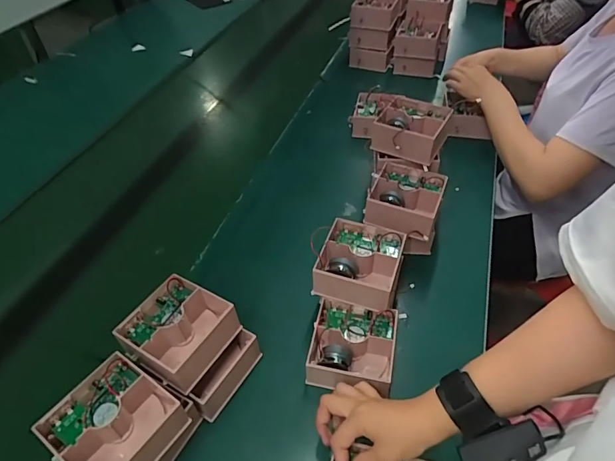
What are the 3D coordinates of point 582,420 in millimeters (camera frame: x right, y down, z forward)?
(236, 163, 362)

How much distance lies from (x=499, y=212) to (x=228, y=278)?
615mm

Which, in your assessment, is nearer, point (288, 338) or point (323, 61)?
point (288, 338)

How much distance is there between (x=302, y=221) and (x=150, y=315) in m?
0.335

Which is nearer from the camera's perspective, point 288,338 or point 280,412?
point 280,412

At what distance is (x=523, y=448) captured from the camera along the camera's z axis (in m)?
0.350

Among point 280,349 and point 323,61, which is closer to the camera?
point 280,349

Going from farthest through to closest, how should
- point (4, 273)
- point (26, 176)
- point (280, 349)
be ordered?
1. point (26, 176)
2. point (4, 273)
3. point (280, 349)

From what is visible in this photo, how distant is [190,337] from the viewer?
0.500 m

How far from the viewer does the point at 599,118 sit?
614 millimetres

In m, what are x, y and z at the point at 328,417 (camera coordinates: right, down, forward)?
(0.022, 0.195, 0.438)

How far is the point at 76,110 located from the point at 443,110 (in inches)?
41.64

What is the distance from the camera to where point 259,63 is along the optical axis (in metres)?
1.106

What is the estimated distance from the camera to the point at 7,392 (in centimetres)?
56.8

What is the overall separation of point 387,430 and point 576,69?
0.670 metres

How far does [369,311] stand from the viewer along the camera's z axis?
55.1 cm

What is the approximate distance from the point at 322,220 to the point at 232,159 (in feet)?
0.959

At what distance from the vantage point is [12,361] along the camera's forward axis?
1.924ft

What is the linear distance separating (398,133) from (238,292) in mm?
340

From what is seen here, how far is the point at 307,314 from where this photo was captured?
2.008ft

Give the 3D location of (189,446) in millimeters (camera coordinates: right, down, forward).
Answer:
(-134, 245, 476)

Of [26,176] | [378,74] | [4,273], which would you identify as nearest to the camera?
[4,273]

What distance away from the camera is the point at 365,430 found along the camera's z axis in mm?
399
